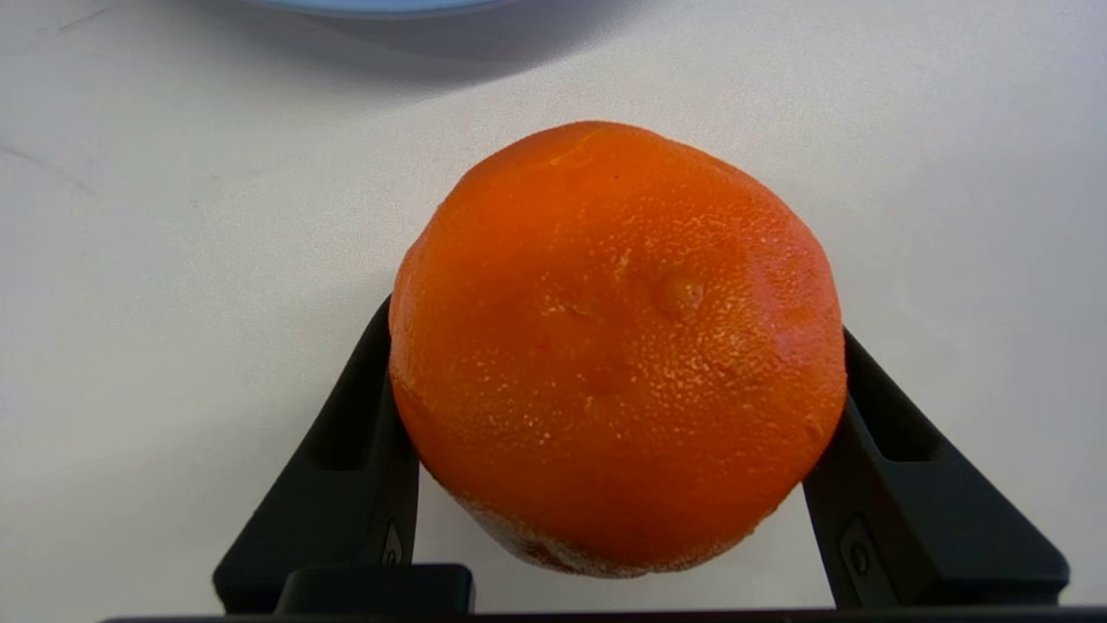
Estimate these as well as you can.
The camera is 14.4 centimeters above the table.
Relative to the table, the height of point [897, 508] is 8.1 centimeters.
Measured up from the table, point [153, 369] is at 0.0 centimeters.
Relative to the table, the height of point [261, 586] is 7.8 centimeters.
